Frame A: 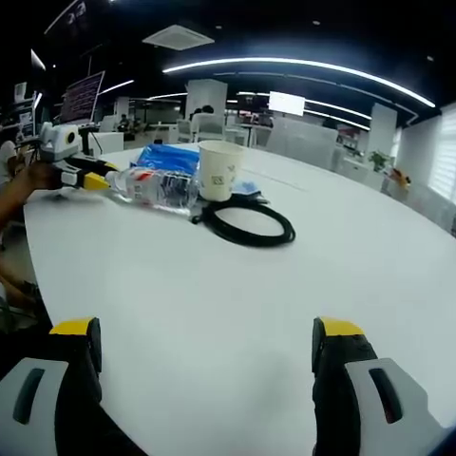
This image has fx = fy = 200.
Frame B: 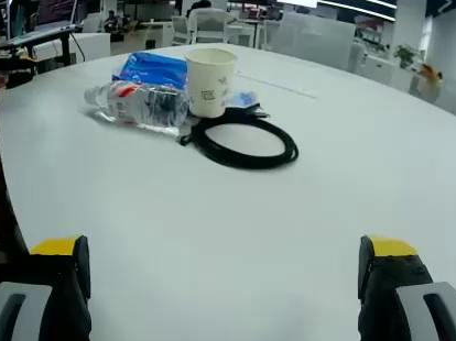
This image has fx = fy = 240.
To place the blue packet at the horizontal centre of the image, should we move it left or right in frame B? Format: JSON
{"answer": "right"}

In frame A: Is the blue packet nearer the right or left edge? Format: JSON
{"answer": "left"}

